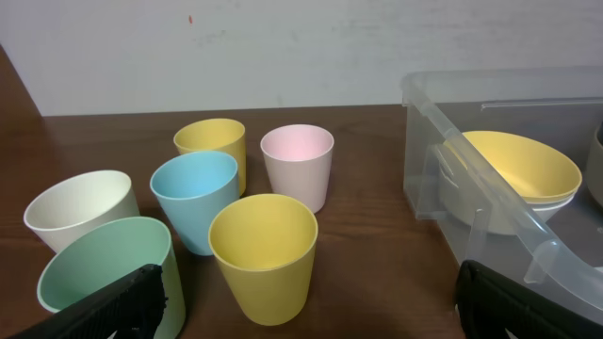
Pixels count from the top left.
Edge to edge, the yellow cup @ (x=265, y=227) spans 6.9cm.
The distance between the lens and the yellow bowl @ (x=541, y=173) is 31.2cm.
